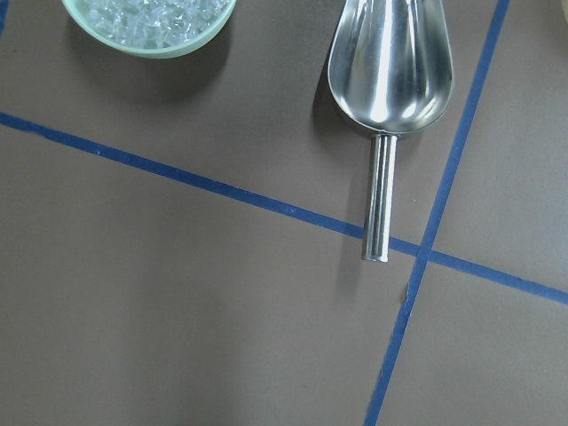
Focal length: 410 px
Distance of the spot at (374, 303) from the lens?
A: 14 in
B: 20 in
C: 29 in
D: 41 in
A
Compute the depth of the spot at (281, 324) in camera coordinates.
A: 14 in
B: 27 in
A
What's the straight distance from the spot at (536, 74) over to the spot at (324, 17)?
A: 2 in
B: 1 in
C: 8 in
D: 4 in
C
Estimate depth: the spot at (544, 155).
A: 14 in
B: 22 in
A
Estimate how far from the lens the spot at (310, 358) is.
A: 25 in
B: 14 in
B
